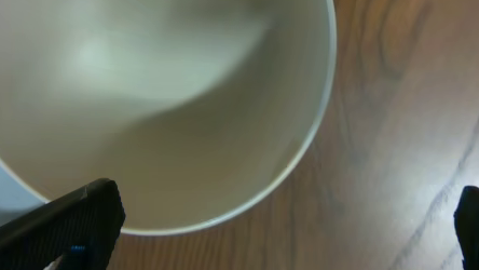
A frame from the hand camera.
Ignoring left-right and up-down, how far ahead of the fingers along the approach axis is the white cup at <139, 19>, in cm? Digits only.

13.1

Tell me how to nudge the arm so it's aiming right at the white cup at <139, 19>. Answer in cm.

left by 8.6 / up by 2.0

